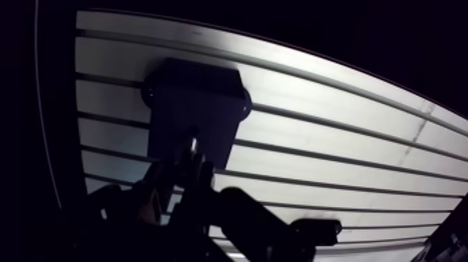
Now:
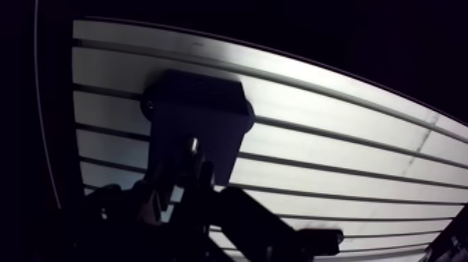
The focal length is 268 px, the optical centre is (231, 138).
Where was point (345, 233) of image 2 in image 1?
[343, 224]
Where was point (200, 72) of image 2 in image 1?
[199, 60]
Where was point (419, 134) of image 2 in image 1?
[415, 124]
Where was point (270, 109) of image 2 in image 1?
[267, 97]
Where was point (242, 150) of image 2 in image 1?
[238, 137]
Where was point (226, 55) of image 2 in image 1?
[224, 44]
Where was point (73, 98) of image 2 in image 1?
[75, 87]
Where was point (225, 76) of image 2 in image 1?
[224, 65]
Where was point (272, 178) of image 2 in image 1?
[270, 166]
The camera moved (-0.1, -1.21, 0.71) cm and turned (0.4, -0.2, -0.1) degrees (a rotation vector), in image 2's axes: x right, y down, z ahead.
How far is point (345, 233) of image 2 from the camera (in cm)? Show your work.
Match in image 1: (343, 224)
Lens distortion: too large to triangulate
Depth ≈ 43.2 cm
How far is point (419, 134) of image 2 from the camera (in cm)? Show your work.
Match in image 1: (415, 124)
Lens distortion: too large to triangulate
Depth ≈ 31.5 cm
